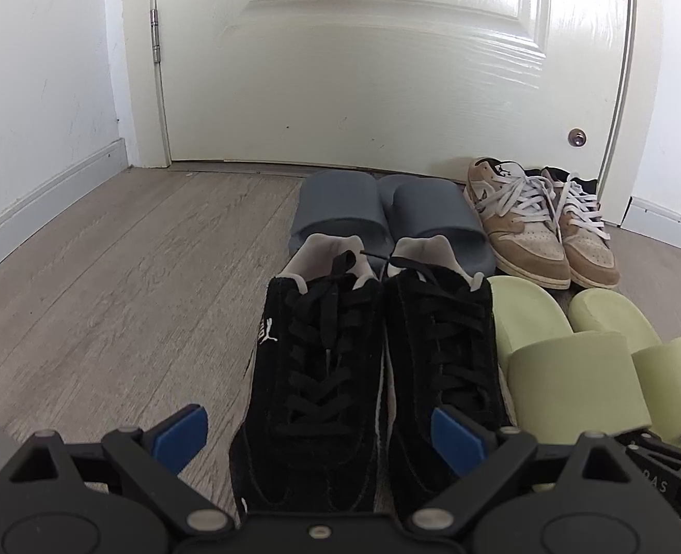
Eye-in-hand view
- the point at 560,212 range from camera: 17.4 in
- the point at 240,183 range from camera: 24.3 in
- the point at 189,5 range from camera: 20.0 in
- the point at 393,330 range from camera: 9.6 in
- the point at 279,407 range from camera: 8.3 in
- the point at 428,60 range from camera: 20.4 in
- the point at 279,407 distance from the point at 189,5: 25.9 in
